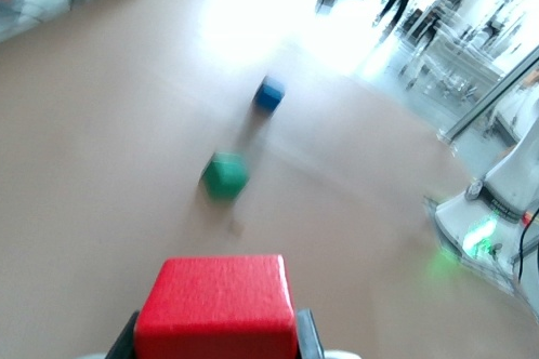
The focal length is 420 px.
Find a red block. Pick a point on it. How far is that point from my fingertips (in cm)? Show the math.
Where the fingertips would meet: at (222, 331), depth: about 16.4 cm
Red block: at (215, 330), depth: about 12.3 cm
Forward = object depth - fingertip depth = 12.3 - 16.4 = -4.1 cm
Right of the fingertips: about 0.1 cm
Down from the fingertips: about -1.6 cm
Distance = sqrt(forward^2 + right^2 + down^2) = sqrt((-4.1)^2 + 0.1^2 + (-1.6)^2) = 4.4 cm
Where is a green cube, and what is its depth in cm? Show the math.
Position in the image: (225, 176)
Opposite edges: (202, 176), (248, 176)
Span in the image = 248 - 202 = 46 px
Physical span: about 7.3 cm
Depth = focal length * physical span / span in the image = 420 * 7.3 / 46 = 66.7 cm
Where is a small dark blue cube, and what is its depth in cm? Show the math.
Position in the image: (271, 92)
Opposite edges: (262, 108), (276, 81)
Span in the image = sqrt((276 - 262)^2 + (108 - 81)^2) = 30 px
Physical span: about 7.0 cm
Depth = focal length * physical span / span in the image = 420 * 7.0 / 30 = 98.0 cm
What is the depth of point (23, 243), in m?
0.446
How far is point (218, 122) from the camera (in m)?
0.835
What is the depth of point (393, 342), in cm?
63.8
